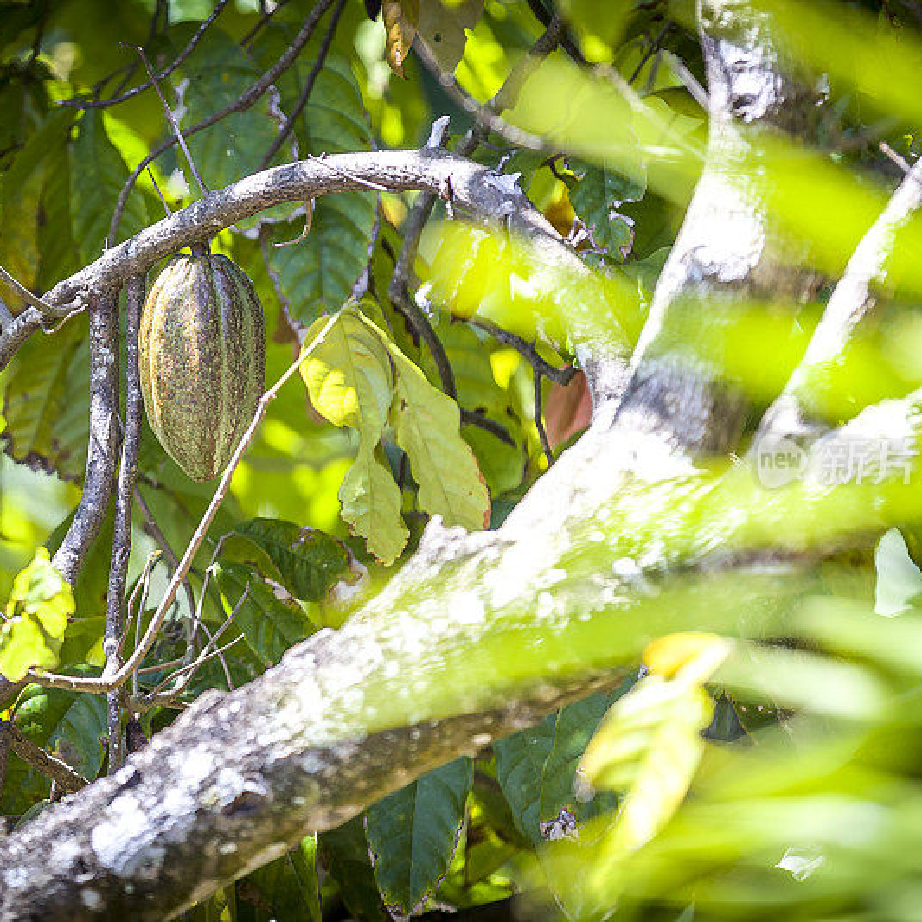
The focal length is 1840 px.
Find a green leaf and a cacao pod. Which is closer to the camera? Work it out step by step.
Green leaf: pixel (334, 217), depth ≈ 141.4 cm
Cacao pod: pixel (201, 360), depth ≈ 120.2 cm
Compare the depths: 120.2 < 141.4
Closer: cacao pod
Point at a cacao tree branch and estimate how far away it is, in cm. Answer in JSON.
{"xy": [123, 518], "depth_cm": 120.2}
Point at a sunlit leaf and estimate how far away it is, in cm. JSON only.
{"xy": [417, 834], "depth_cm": 135.3}
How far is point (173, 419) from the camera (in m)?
1.208
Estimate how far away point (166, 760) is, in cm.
94.5
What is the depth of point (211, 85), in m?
1.442
